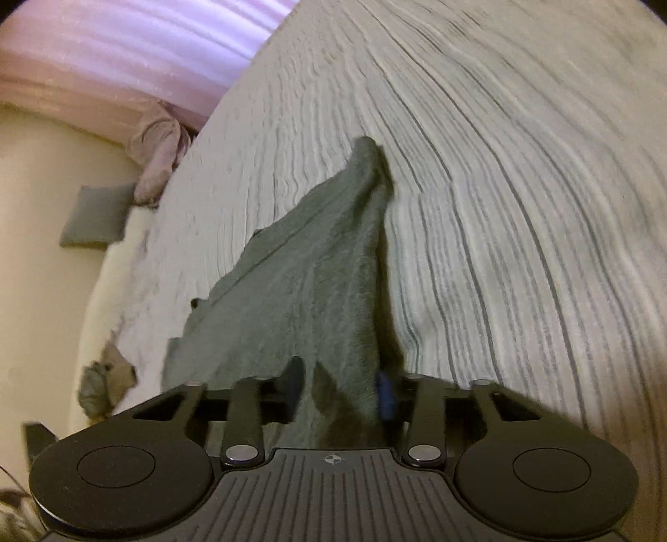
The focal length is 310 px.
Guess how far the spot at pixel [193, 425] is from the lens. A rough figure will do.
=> The spot at pixel [193, 425] sits about 69 millimeters away.
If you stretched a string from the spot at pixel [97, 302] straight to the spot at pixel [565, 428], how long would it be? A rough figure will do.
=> Approximately 1507 millimeters.
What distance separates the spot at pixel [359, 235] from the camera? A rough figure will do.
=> Looks like 165 millimeters.
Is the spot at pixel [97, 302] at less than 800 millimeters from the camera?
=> no
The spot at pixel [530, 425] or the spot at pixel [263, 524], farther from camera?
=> Looks like the spot at pixel [530, 425].
